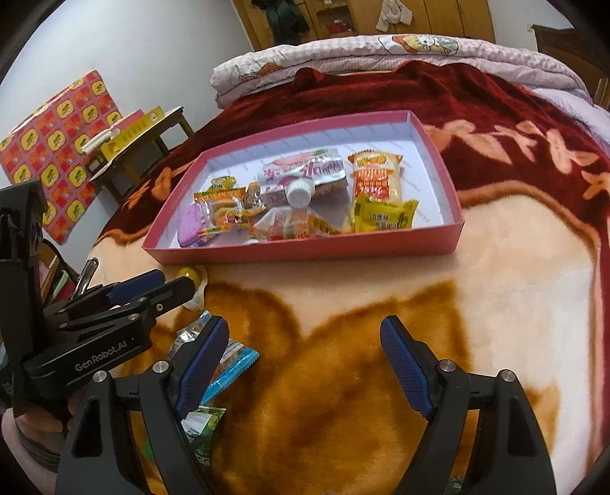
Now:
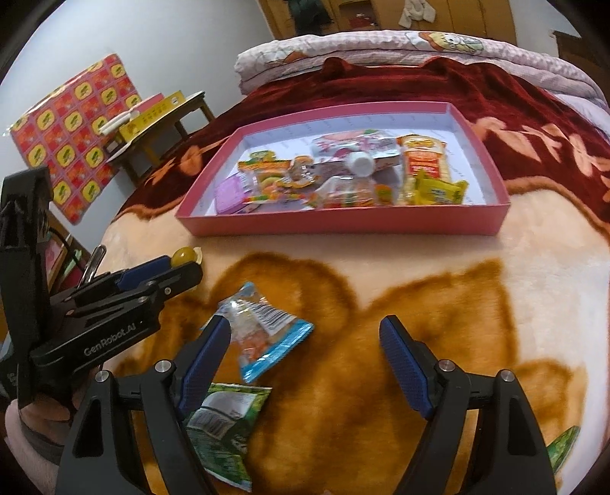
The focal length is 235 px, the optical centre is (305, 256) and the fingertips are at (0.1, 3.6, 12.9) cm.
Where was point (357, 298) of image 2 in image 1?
[300, 327]
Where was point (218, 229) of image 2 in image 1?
[179, 260]
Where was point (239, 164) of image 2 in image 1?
[195, 195]
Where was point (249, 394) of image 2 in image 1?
[206, 414]
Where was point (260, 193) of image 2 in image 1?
[212, 225]
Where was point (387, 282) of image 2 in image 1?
[329, 310]
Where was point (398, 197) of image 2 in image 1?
[344, 222]
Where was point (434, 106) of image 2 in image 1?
[395, 116]
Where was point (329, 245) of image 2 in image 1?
[276, 275]
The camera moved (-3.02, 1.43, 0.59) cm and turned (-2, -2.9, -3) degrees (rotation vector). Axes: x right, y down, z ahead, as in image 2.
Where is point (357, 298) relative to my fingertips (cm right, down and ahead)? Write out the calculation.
Match in image 1: (300, 327)
Lens distortion: small
Without the rotation = (300, 327) rotated by (2, 2.9, 3) degrees = (308, 318)
Shift in x = 308 - 357 = -49 px
Pixels from centre = 308 - 305 = 3 px
Depth = (focal length · move right - pixels from centre · move ahead) / shift = (235 · (-3.02) - 3 · 0.59) / (-49) = (-709.7 - 1.77) / (-49) = -711.47 / (-49) = 14.5 cm
Right of the camera = (x - centre x) · depth / focal length = (357 - 305) · 14.5 / 235 = 3.2 cm
Down from the camera = (y - centre y) · depth / focal length = (298 - 256) · 14.5 / 235 = 2.6 cm
Offset = (right, down, depth) - fingertips = (3.2, 2.6, 14.5) - (0.1, 3.6, 12.9) = (3.1, -1.0, 1.6) cm
Between the fingers? no
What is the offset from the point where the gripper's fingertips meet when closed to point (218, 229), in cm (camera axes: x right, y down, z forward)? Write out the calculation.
Match in image 1: (179, 260)
Lens distortion: too large to triangulate
Depth ≈ 20.0 cm
Right of the camera ≈ -7.9 cm
Down from the camera ≈ -2.4 cm
Offset = (right, down, depth) - fingertips = (-7.9, -2.4, 20.0) - (0.1, 3.6, 12.9) = (-8.0, -6.0, 7.1) cm
Between the fingers? no
